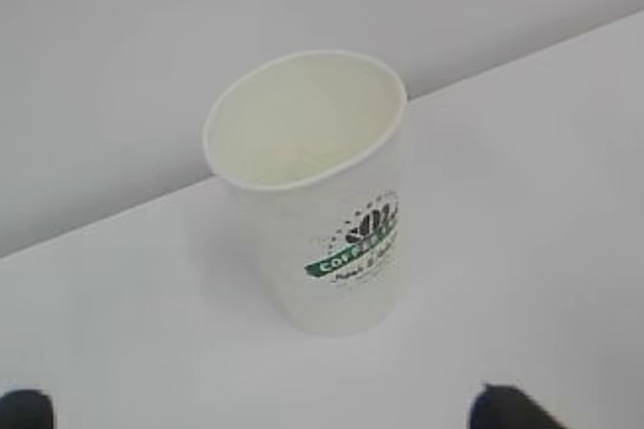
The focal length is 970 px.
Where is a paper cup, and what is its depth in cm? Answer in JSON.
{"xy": [301, 139], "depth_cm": 45.8}
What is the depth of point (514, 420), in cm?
10.7
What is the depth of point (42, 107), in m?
0.524
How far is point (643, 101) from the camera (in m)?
0.536
